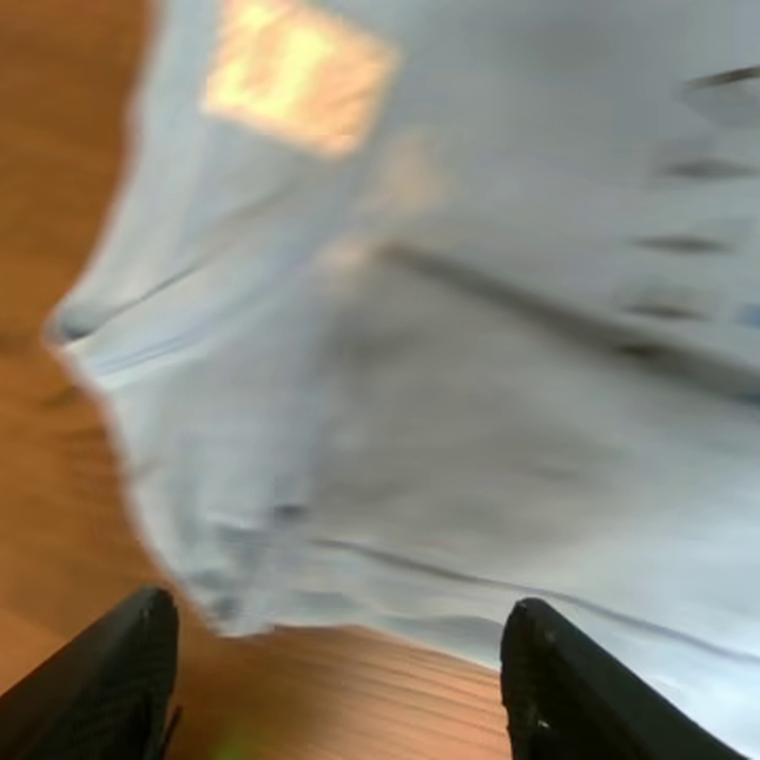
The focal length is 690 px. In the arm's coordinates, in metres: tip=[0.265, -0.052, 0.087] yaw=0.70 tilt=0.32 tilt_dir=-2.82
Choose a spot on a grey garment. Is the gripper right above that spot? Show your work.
Grey garment: pixel (438, 431)
Where the gripper would land: (446, 396)
Error right in the image ≈ -0.003 m
Error up in the image ≈ -0.011 m
Image right, in the arm's axes = (cos(yaw), sin(yaw)) = (cos(0.70), sin(0.70)) = (0.765, 0.644)
Image up, in the arm's axes = (-sin(yaw), cos(yaw)) = (-0.644, 0.765)
Move = error right × image right + error up × image up = -0.003 × (0.765, 0.644) + (-0.011) × (-0.644, 0.765) = (0.005, -0.010) m
New position = tip + move = (0.265, -0.052) + (0.005, -0.010) = (0.270, -0.062) m
Length of the move = √(0.005² + (-0.010)²) = 0.011 m
Lined up (within 0.02 m)? 0.011 < 0.02, so yes
